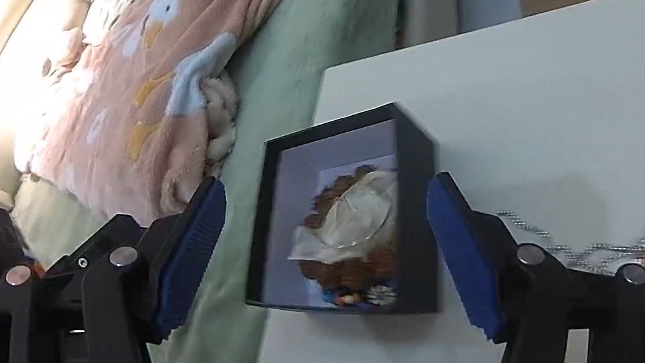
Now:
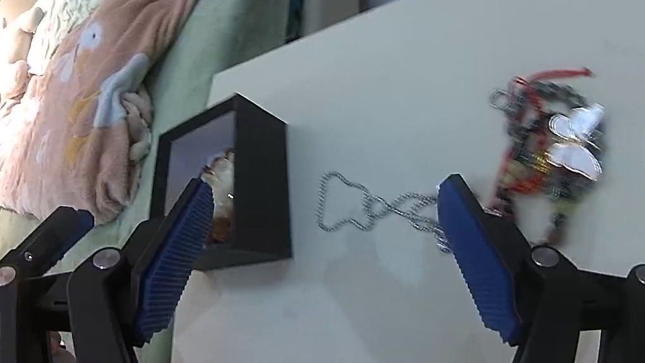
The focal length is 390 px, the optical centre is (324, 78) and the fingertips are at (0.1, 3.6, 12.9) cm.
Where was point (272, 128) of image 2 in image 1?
[423, 147]
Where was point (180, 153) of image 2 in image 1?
[291, 165]
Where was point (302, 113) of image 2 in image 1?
[457, 130]
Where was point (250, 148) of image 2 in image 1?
[406, 174]
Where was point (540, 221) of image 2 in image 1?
out of view
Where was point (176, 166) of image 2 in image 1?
[285, 181]
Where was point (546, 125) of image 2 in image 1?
out of view
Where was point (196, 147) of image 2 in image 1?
[312, 160]
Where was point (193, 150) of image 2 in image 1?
[308, 162]
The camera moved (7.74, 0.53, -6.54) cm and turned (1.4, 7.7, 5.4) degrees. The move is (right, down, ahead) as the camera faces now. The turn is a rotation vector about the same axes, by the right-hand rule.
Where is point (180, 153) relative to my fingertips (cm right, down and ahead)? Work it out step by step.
Same point in image 1: (291, 165)
Lens distortion: too large to triangulate
Depth by eye ~ 32.6 cm
Right of the camera ~ -12.7 cm
Down from the camera ~ 6.7 cm
From the fingertips = (right, down, depth) - fingertips = (-12.7, 6.7, 32.6) - (0.1, 3.6, 12.9) = (-12.8, 3.1, 19.7) cm
If I closed now, would that point be between the fingertips? no
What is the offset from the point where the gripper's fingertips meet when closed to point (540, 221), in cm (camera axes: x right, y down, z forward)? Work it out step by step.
Same point in image 1: out of view, so can't triangulate
Depth by eye ~ 17.5 cm
Right of the camera ~ 11.6 cm
Down from the camera ~ 7.6 cm
From the fingertips = (right, down, depth) - fingertips = (11.6, 7.6, 17.5) - (0.1, 3.6, 12.9) = (11.5, 4.0, 4.6) cm
If I closed now, would that point be between the fingertips? no
